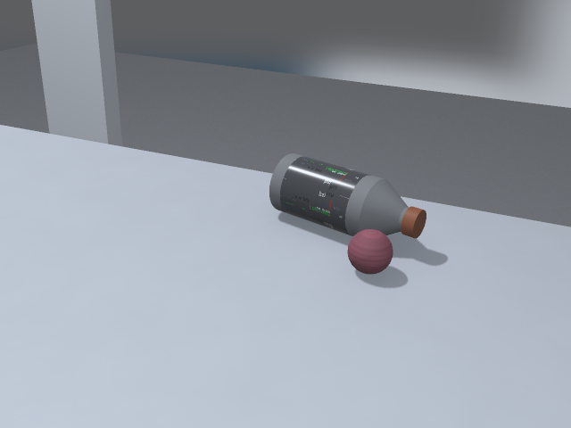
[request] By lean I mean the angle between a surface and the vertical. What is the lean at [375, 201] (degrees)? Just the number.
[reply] 37
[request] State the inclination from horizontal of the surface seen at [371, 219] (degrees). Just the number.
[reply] 86
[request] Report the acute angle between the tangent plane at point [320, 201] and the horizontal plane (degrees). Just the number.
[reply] 78
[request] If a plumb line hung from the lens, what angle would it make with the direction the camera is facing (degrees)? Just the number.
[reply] 65
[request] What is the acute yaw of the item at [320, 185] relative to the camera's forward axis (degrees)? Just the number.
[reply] 54
